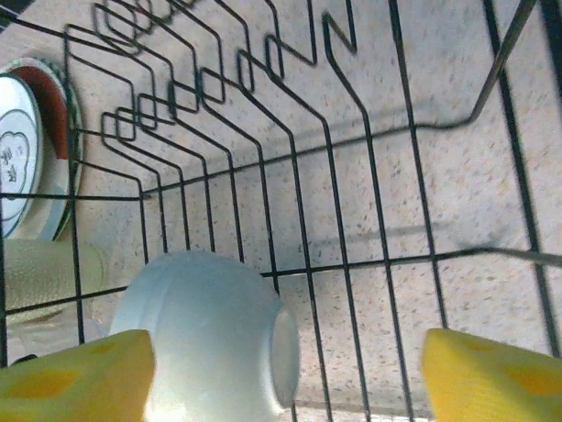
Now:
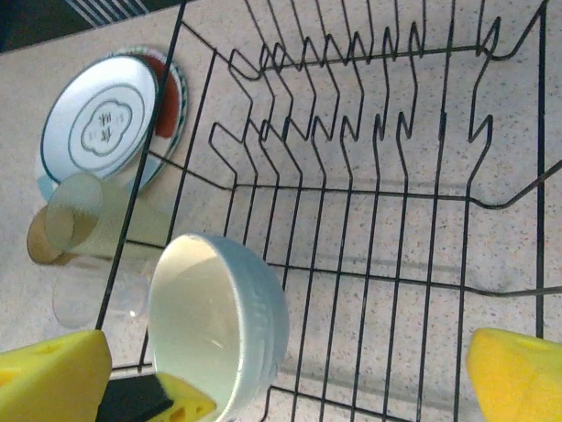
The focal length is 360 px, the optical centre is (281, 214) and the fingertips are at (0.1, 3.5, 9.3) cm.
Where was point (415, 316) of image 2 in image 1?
[388, 302]
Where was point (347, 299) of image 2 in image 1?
[303, 299]
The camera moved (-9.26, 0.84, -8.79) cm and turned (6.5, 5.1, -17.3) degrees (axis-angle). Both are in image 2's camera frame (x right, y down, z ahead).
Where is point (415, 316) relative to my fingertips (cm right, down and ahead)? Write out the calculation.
In image 1: (388, 302)
Lens distortion: small
With the camera's turn undone = (388, 302) rotated by (-6.5, -5.1, 17.3) degrees = (320, 368)
Disparity in x = 320 - 415 = -95 px
Pixels from centre = 320 - 281 = 39 px
Depth = (focal length * move right - pixels from centre * move ahead) / disparity = (360 * (-9.26) - 39 * (-8.79)) / (-95) = (-3333.6 - (-342.81)) / (-95) = -2990.79 / (-95) = 31.5 cm
Right of the camera = (x - centre x) * depth / focal length = (415 - 281) * 31.5 / 360 = 11.7 cm
Down from the camera = (y - centre y) * depth / focal length = (316 - 214) * 31.5 / 360 = 8.9 cm
From the fingertips = (right, down, depth) - fingertips = (11.7, 8.9, 31.5) - (0.1, 3.5, 9.3) = (11.6, 5.4, 22.2) cm
Between the fingers? no
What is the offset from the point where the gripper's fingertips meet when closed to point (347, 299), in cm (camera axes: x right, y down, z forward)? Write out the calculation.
In image 1: (303, 299)
Lens distortion: small
With the camera's turn undone = (303, 299) rotated by (-6.5, -5.1, 17.3) degrees = (238, 341)
Disparity in x = 238 - 347 = -109 px
Pixels from centre = 238 - 281 = -43 px
Depth = (focal length * move right - pixels from centre * move ahead) / disparity = (360 * (-9.26) - (-43) * (-8.79)) / (-109) = (-3333.6 - 377.97) / (-109) = -3711.57 / (-109) = 34.1 cm
Right of the camera = (x - centre x) * depth / focal length = (347 - 281) * 34.1 / 360 = 6.3 cm
Down from the camera = (y - centre y) * depth / focal length = (299 - 214) * 34.1 / 360 = 8.1 cm
From the fingertips = (right, down, depth) - fingertips = (6.3, 8.1, 34.1) - (0.1, 3.5, 9.3) = (6.2, 4.6, 24.8) cm
Between the fingers? no
